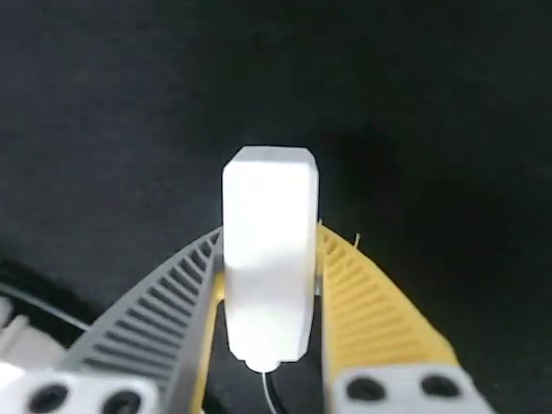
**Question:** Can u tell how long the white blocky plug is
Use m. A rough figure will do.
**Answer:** 0.06 m

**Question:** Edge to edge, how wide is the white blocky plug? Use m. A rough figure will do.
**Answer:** 0.02 m

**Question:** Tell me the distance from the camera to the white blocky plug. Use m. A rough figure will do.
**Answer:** 0.10 m

